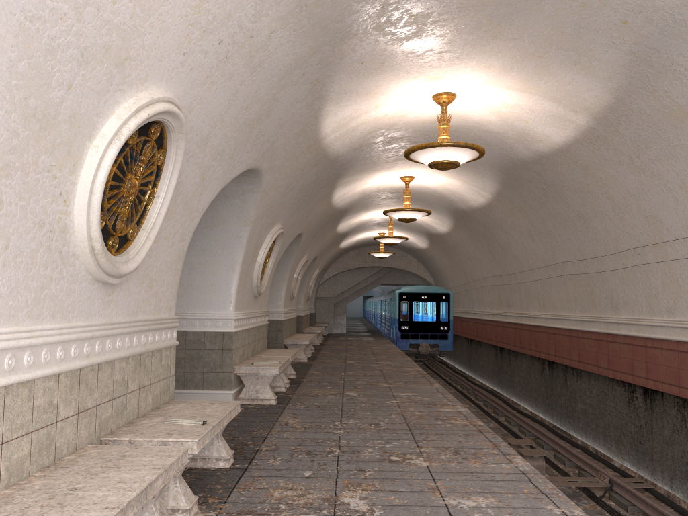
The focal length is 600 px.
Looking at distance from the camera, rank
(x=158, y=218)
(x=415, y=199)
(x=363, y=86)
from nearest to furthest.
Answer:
(x=158, y=218)
(x=363, y=86)
(x=415, y=199)

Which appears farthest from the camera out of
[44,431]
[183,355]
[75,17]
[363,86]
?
[183,355]

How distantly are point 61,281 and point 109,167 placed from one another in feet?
2.16

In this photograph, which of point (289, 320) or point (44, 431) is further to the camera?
point (289, 320)

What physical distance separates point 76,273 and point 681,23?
15.9 ft

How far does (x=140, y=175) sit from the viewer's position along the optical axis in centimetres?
382

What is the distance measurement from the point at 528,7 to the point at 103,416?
4.74 metres

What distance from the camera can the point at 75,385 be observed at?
3.37m

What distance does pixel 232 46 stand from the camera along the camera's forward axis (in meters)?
4.05

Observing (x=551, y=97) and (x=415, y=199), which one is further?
(x=415, y=199)

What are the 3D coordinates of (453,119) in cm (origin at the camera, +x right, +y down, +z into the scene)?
(155, -197, 846)

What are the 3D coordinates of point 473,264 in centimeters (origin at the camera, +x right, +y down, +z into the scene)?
(383, 19, 1765)

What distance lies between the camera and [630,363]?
854 cm

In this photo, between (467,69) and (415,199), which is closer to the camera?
(467,69)

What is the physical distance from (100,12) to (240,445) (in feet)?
13.7

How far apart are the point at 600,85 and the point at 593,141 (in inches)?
49.8

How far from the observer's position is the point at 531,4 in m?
5.21

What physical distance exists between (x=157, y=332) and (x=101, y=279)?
51.6 inches

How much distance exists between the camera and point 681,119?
19.0ft

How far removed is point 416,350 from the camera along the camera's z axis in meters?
23.0

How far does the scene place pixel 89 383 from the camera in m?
3.56

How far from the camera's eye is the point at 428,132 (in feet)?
30.1

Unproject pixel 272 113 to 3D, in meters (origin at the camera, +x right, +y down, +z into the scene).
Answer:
(-0.68, -1.38, 5.69)
